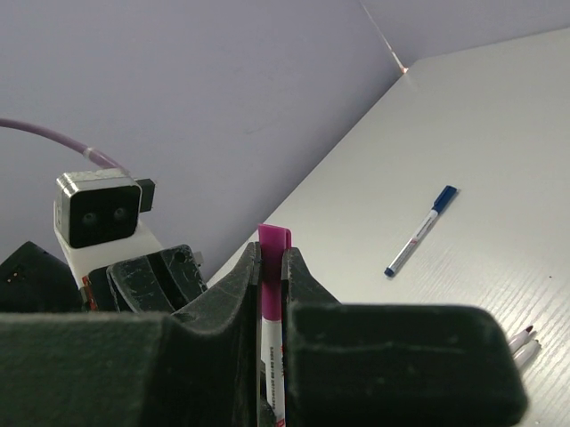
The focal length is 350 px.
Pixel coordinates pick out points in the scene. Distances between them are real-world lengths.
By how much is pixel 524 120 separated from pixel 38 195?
30.11 inches

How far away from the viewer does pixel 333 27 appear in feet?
2.497

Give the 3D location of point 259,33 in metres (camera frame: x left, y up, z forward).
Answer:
(0.065, 0.358, 0.702)

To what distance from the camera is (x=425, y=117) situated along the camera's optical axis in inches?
23.84

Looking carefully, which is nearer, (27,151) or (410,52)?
(27,151)

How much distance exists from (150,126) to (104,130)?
0.080 meters

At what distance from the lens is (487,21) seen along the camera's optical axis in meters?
0.599

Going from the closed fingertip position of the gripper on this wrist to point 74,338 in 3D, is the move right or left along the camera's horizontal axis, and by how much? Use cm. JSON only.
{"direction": "left", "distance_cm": 1.8}

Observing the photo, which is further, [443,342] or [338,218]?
[338,218]

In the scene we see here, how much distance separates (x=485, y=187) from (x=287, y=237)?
359 millimetres

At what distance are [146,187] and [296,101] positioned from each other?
0.590m

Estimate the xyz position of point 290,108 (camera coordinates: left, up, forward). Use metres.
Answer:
(0.002, 0.225, 0.764)

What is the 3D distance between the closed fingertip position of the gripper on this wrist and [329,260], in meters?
0.374

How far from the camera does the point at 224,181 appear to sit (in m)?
0.740

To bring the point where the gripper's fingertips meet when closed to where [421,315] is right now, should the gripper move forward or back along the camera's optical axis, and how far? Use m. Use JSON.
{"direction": "back", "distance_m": 0.114}

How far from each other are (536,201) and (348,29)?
0.590 meters

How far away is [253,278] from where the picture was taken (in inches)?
4.07

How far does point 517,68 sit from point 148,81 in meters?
0.618

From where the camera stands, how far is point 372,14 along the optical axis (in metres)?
0.782

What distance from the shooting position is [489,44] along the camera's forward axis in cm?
63.0

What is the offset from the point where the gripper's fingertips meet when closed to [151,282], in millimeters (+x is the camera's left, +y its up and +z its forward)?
(78, -25, 53)

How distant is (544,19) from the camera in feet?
1.742

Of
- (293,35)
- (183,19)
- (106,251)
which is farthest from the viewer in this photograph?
(293,35)

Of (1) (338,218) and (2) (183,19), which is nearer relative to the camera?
(1) (338,218)

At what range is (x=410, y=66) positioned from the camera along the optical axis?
82.5 cm

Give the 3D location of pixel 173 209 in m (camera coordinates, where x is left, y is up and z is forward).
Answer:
(0.241, 0.003, 0.710)

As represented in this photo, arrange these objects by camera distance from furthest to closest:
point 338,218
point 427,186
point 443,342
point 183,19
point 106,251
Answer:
point 183,19 > point 338,218 > point 427,186 > point 106,251 > point 443,342
